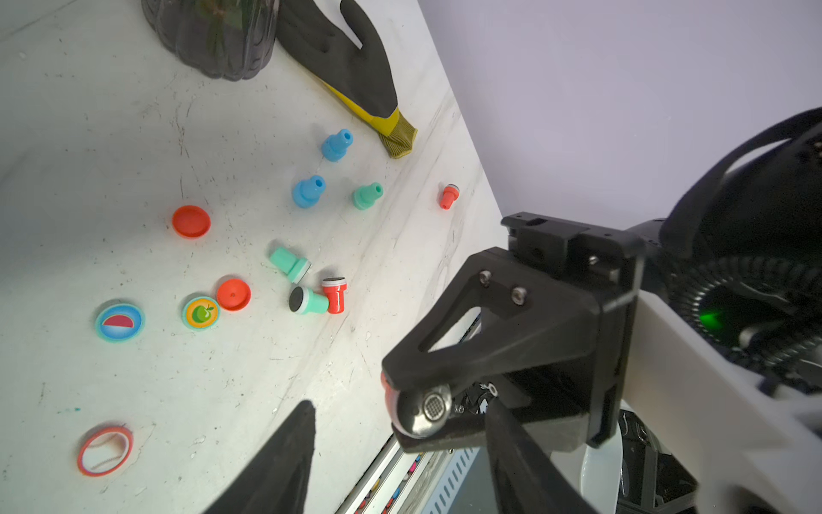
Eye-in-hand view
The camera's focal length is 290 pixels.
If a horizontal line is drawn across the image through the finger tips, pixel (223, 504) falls below it.
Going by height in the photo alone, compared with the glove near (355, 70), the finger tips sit lower.
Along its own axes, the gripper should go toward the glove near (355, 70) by 6.4 cm to the left and 11.8 cm up.
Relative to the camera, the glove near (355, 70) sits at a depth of 38.2 cm.
